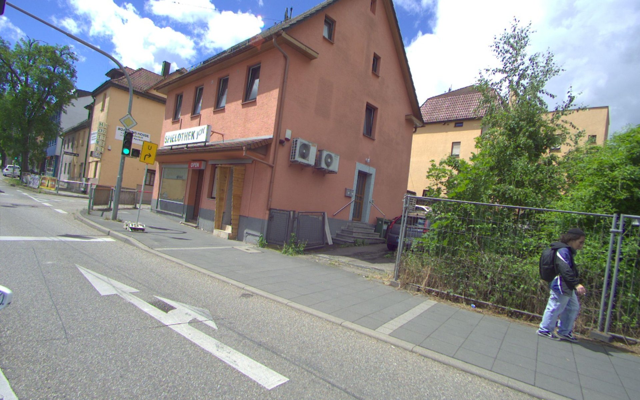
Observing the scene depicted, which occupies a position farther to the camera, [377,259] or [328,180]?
[328,180]

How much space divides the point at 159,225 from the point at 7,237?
5.60 metres

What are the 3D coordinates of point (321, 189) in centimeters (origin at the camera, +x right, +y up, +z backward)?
(0, 72, -1236)

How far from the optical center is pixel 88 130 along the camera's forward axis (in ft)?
96.2

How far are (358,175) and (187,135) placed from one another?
7.16 metres

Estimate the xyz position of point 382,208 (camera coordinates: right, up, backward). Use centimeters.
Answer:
(286, 4, -1535)

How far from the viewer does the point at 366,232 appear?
13984mm

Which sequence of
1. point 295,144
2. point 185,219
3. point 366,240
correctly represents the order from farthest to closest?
point 185,219 > point 366,240 > point 295,144

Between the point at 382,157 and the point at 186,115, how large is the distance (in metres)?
9.36

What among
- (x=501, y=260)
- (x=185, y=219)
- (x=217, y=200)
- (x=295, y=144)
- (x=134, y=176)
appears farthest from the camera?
(x=134, y=176)

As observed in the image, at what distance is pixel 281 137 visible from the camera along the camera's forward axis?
10.9 metres

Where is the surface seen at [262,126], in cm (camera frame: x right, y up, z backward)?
(-200, 267, -1110)

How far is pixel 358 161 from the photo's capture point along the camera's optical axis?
545 inches

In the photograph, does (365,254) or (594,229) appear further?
(365,254)

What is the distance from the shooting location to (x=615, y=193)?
5.80 metres

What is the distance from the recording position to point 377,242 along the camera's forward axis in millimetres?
13658

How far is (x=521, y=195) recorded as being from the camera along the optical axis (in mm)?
7768

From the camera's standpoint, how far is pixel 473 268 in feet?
21.3

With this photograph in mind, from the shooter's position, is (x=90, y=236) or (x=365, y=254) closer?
(x=90, y=236)

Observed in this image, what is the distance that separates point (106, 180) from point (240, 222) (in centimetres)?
1992

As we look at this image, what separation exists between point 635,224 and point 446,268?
3153 mm

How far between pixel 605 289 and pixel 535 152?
3598 mm

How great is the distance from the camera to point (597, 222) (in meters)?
6.09
